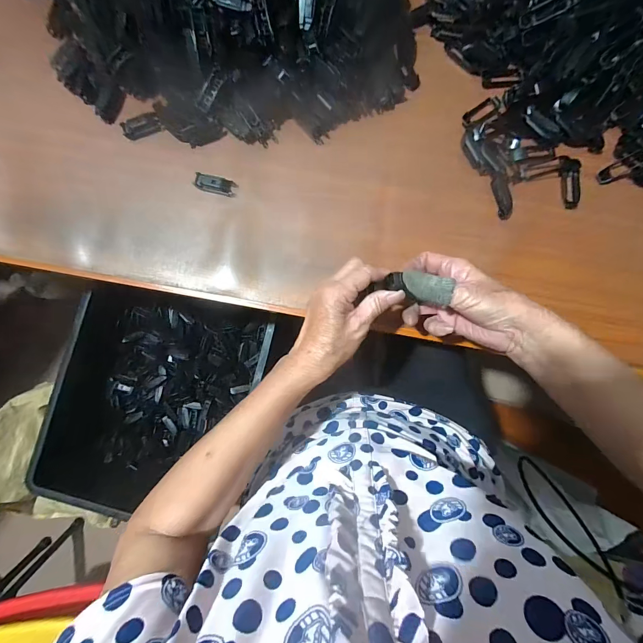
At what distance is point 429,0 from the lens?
0.420 metres

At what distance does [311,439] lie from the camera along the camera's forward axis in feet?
1.311

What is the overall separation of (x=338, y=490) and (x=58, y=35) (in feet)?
2.207

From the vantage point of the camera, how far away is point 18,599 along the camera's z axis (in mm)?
750

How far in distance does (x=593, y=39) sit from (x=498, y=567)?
532 millimetres

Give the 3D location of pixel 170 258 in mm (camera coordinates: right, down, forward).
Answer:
(-189, -79, 405)

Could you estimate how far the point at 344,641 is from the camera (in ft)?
0.574

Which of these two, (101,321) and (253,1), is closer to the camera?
(253,1)

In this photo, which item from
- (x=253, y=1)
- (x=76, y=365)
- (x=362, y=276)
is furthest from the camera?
(x=76, y=365)

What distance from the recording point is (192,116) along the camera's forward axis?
0.403 metres

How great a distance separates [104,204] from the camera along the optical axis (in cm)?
40.0

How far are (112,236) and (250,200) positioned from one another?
0.177 metres

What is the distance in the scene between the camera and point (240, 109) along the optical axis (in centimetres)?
40.2

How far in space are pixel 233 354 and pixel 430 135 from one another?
609mm

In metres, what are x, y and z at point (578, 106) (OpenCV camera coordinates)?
(0.306, -0.256, 0.382)

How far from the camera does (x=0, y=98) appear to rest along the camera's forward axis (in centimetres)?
42.7

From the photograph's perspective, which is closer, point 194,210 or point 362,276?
point 362,276

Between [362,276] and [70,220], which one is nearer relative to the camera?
[362,276]

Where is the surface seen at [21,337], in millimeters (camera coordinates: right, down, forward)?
(-1076, 54, 1166)

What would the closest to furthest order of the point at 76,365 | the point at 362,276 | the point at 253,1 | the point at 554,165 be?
the point at 362,276
the point at 253,1
the point at 554,165
the point at 76,365

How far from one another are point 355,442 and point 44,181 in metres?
0.499

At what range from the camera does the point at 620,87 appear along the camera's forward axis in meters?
0.371

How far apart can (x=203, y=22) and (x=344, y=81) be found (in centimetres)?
16.7
